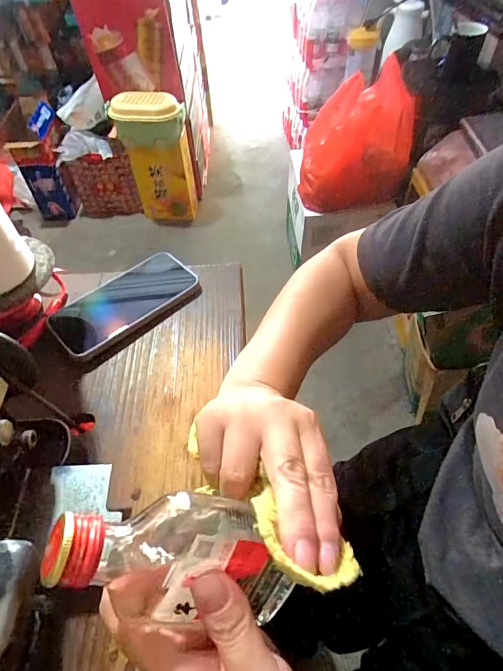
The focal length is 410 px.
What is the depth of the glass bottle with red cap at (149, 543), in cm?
19.1
